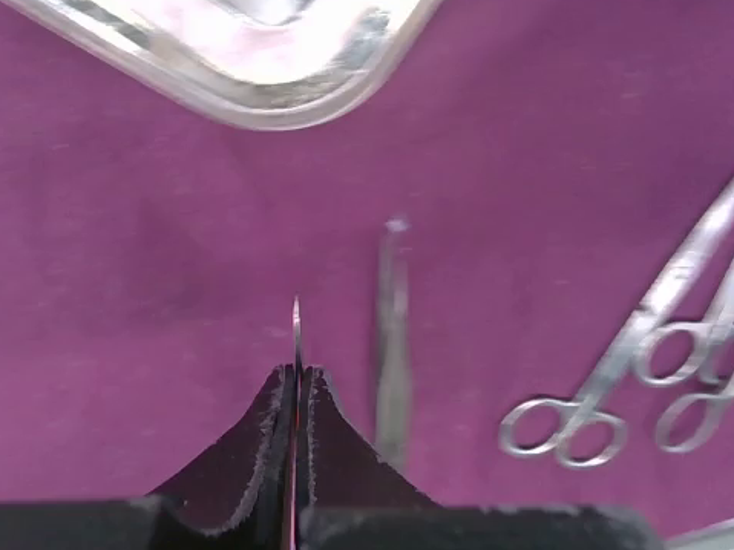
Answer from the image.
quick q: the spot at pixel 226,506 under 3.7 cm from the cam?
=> No.
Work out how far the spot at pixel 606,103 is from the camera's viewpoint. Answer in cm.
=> 17.4 cm, roughly.
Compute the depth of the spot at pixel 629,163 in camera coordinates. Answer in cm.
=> The camera is 18.4 cm from the spot at pixel 629,163.
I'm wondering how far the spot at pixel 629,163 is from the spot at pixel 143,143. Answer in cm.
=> ~14.1 cm
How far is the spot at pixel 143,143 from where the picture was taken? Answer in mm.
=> The spot at pixel 143,143 sits about 154 mm away.
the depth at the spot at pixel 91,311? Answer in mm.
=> About 173 mm.
